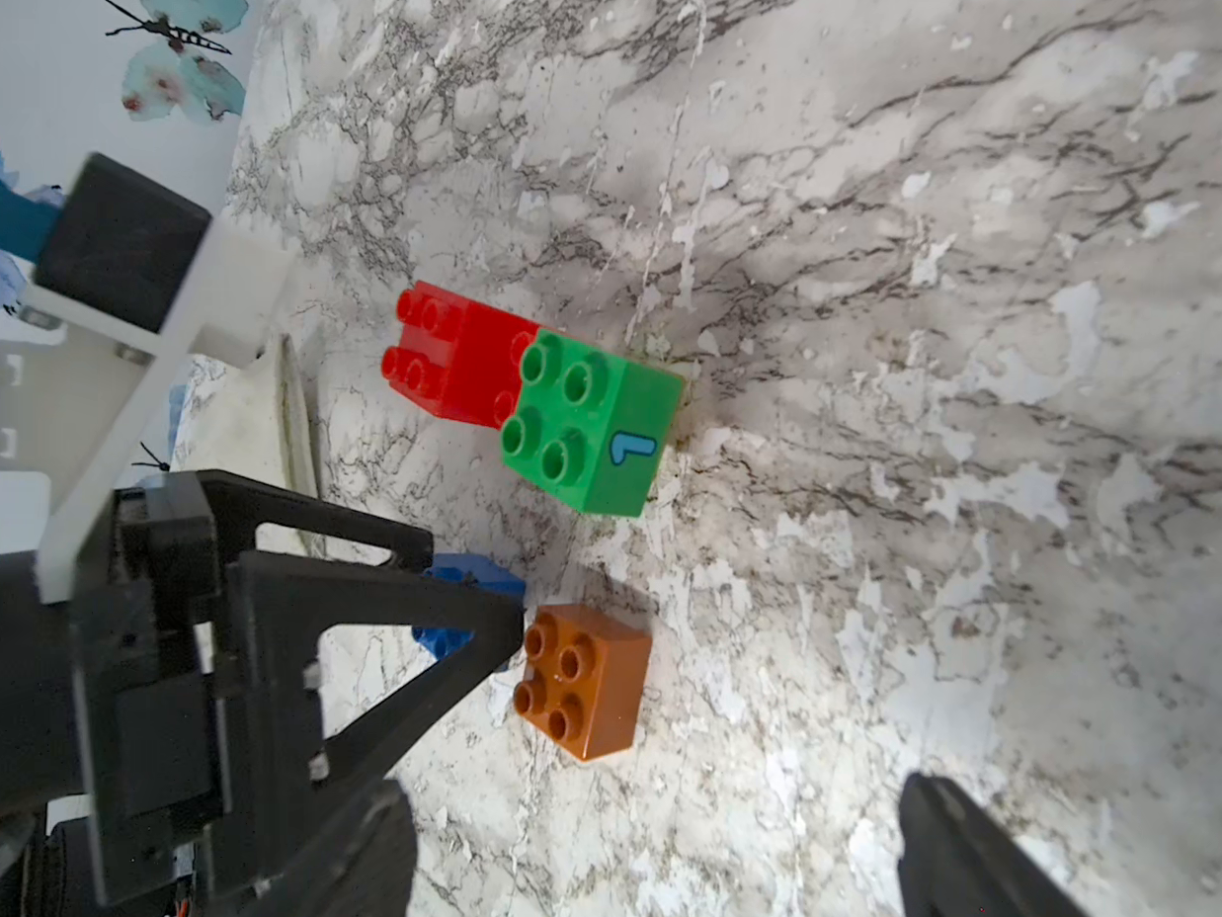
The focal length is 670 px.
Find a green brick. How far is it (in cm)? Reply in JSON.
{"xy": [588, 432], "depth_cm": 13.9}
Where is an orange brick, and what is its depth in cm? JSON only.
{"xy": [577, 682], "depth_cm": 18.0}
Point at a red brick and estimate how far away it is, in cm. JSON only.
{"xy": [457, 359], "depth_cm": 17.4}
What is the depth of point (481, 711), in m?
0.242
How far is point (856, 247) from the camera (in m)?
0.166
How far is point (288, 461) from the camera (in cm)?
35.5
